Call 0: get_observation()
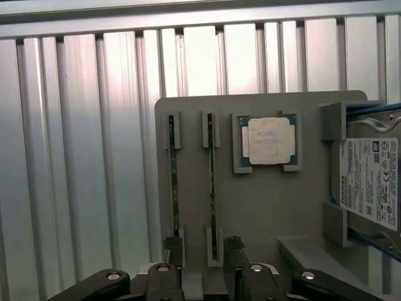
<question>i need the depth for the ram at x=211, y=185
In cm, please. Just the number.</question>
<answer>27.7</answer>
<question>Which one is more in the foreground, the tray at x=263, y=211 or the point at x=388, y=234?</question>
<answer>point at x=388, y=234</answer>
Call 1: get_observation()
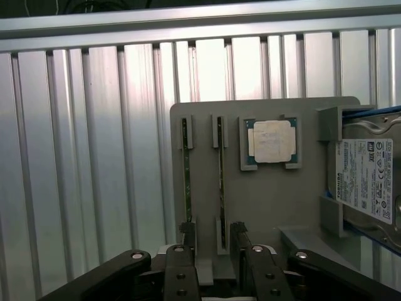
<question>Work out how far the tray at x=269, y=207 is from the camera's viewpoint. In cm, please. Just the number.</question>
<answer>27.1</answer>
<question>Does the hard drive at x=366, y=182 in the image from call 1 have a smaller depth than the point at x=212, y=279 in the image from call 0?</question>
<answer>Yep</answer>
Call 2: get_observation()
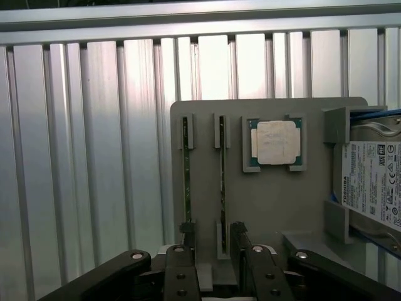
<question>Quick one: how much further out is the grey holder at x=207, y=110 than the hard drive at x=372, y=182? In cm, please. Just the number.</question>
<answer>6.4</answer>
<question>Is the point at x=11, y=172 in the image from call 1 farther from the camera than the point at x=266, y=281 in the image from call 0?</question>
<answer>Yep</answer>
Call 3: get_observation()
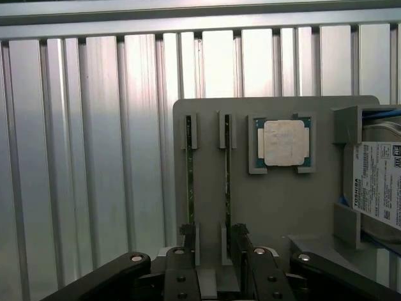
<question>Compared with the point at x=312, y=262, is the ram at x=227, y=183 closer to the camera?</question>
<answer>Nope</answer>
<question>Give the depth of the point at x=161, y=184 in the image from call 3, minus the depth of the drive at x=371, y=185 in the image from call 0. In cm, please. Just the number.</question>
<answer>4.0</answer>
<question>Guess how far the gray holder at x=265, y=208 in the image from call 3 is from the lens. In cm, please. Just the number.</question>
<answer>25.3</answer>
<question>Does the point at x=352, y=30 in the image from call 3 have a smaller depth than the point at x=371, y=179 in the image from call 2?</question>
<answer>Nope</answer>
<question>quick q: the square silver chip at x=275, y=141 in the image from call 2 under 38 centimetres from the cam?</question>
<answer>Yep</answer>
